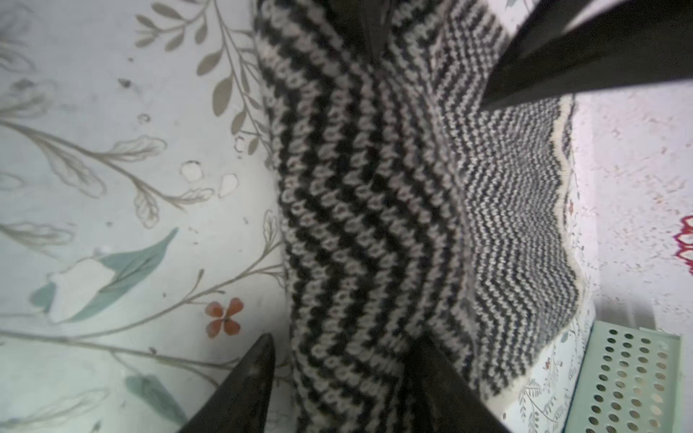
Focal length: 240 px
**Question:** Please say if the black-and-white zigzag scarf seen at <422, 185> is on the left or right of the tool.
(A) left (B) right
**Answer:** (B)

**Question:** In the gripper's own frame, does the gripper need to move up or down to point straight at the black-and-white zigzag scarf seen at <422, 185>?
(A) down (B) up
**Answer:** (B)

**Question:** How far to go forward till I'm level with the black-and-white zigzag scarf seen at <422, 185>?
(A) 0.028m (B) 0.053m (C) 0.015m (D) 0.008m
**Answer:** (A)

